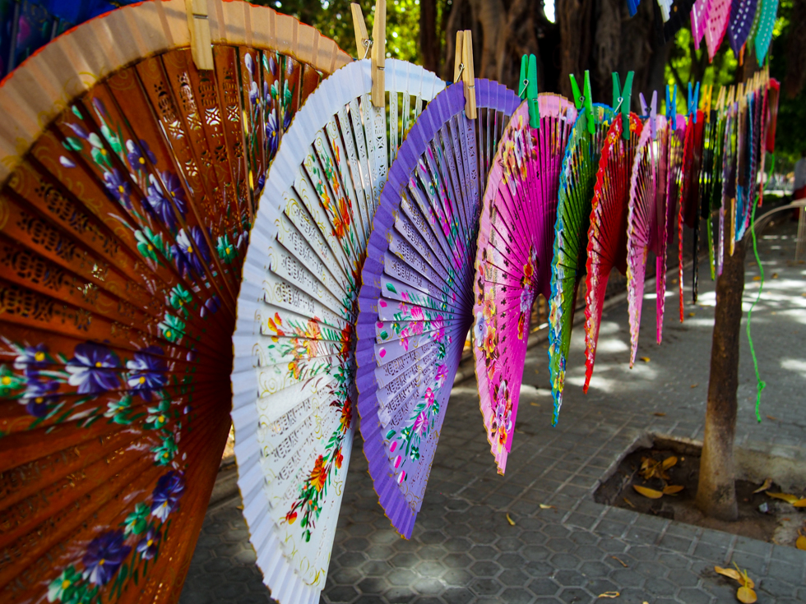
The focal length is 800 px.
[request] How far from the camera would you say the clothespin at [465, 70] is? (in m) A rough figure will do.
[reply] Looks like 0.66m.
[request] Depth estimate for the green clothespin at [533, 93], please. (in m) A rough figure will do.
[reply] Approximately 0.75m.
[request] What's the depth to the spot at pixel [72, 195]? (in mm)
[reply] Estimated at 432mm.
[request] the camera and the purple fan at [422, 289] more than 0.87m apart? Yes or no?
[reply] No.
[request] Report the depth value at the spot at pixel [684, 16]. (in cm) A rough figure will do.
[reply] The spot at pixel [684, 16] sits about 94cm away.
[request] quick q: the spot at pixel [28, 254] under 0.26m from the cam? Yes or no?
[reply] No.
